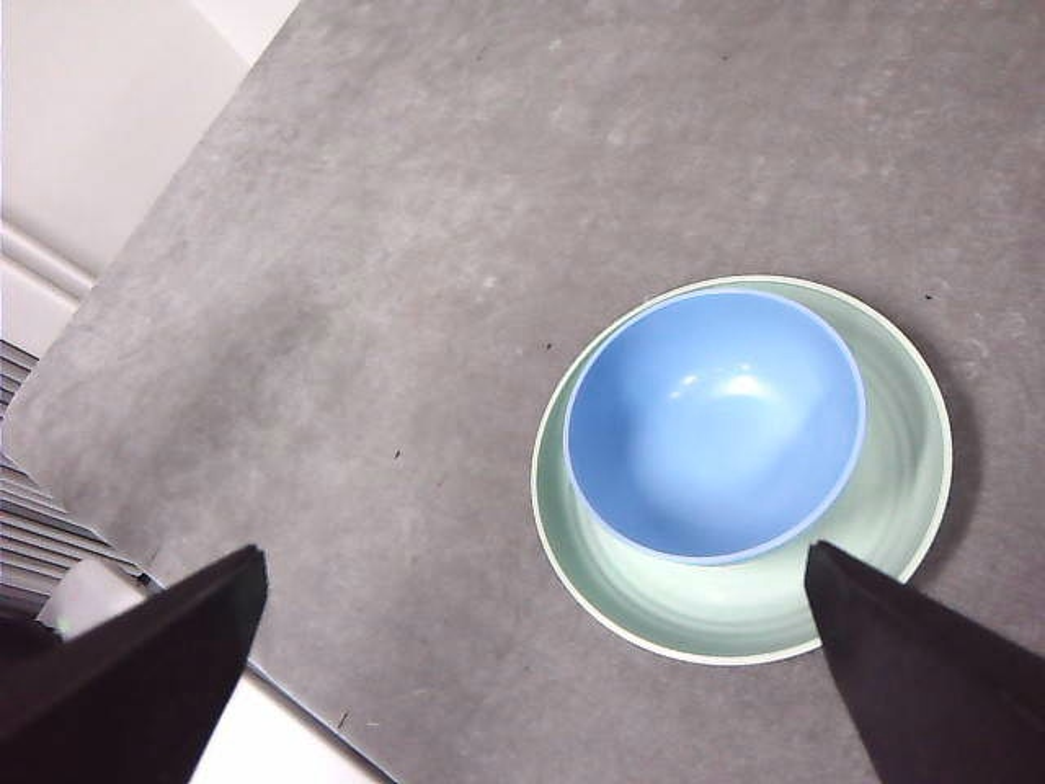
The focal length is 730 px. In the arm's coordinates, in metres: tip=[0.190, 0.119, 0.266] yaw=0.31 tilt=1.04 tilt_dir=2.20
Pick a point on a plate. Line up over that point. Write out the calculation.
Plate: pixel (907, 492)
Where the gripper would land: (816, 757)
Gap right in the picture: about 0.062 m
Gap up in the picture: about 0.103 m
Picture right, in the arm's axes = (cos(yaw), sin(yaw)) = (cos(0.31), sin(0.31)) = (0.952, 0.305)
Picture up, in the arm's axes = (-sin(yaw), cos(yaw)) = (-0.305, 0.952)
Move = gap right * picture right + gap up * picture up = 0.062 * (0.952, 0.305) + 0.103 * (-0.305, 0.952) = (0.028, 0.117) m
New position = tip + move = (0.190, 0.119) + (0.028, 0.117) = (0.218, 0.236) m
Length of the move = sqrt(0.028^2 + 0.117^2) = 0.120 m
Lined up before the move (within 0.02 m)? 0.120 >= 0.02, so no
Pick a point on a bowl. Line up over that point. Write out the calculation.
Bowl: pixel (714, 422)
Where the gripper would land: (816, 757)
Gap right in the picture: about -0.017 m
Gap up in the picture: about 0.158 m
Picture right, in the arm's axes = (cos(yaw), sin(yaw)) = (cos(0.31), sin(0.31)) = (0.952, 0.305)
Picture up, in the arm's axes = (-sin(yaw), cos(yaw)) = (-0.305, 0.952)
Move = gap right * picture right + gap up * picture up = -0.017 * (0.952, 0.305) + 0.158 * (-0.305, 0.952) = (-0.064, 0.145) m
New position = tip + move = (0.190, 0.119) + (-0.064, 0.145) = (0.126, 0.264) m
Length of the move = sqrt((-0.064)^2 + 0.145^2) = 0.158 m
Lined up before the move (within 0.02 m)? 0.158 >= 0.02, so no
